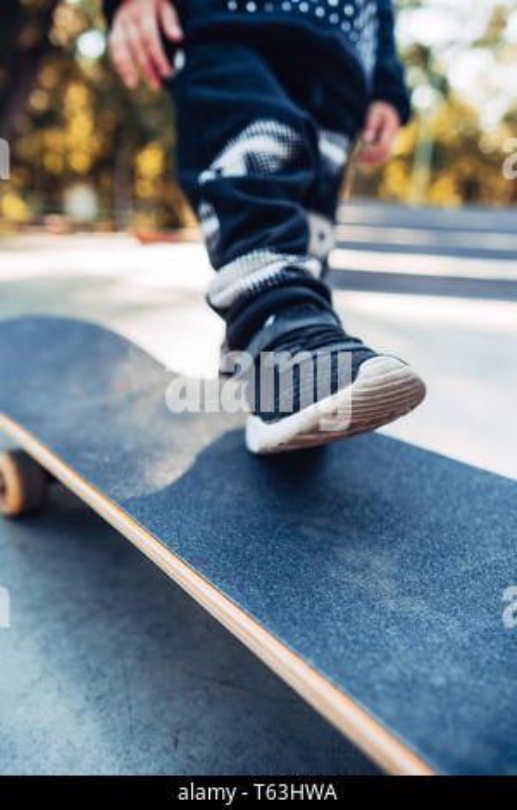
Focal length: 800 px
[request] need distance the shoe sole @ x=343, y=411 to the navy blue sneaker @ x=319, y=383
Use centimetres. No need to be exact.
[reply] 3
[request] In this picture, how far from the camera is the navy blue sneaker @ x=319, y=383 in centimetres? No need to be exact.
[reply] 49
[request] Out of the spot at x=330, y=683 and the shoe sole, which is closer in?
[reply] spot at x=330, y=683
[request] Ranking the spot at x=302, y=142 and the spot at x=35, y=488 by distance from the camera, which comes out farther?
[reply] spot at x=35, y=488
